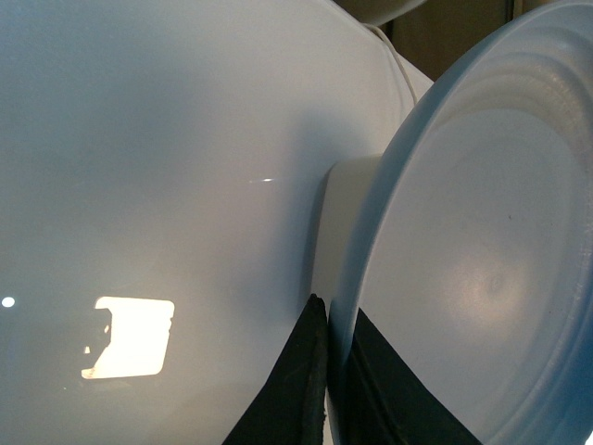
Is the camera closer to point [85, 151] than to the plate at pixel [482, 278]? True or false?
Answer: False.
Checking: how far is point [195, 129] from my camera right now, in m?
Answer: 0.406 meters.
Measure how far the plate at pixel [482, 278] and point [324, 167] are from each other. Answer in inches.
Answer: 15.3 inches.
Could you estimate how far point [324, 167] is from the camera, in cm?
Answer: 52.1 centimeters.
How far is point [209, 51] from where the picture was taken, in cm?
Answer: 41.5 centimeters.
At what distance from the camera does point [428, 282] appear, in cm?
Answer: 13.1 centimeters.
